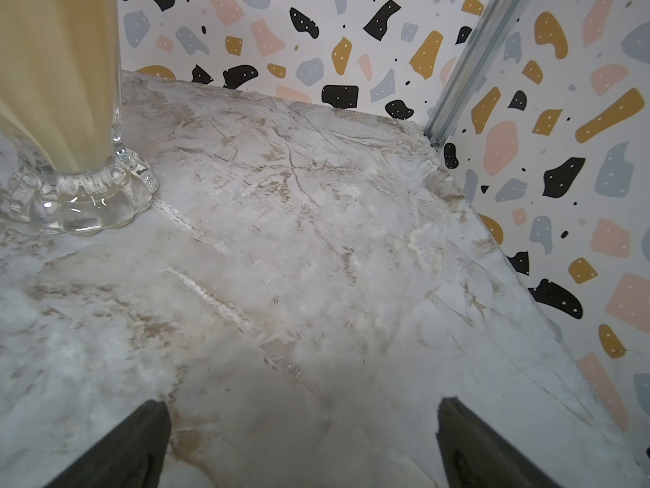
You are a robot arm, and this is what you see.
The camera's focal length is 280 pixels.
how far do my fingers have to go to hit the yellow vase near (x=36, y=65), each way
0.123 metres left; 0.101 metres up; 0.087 metres forward
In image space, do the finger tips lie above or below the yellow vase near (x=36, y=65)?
below
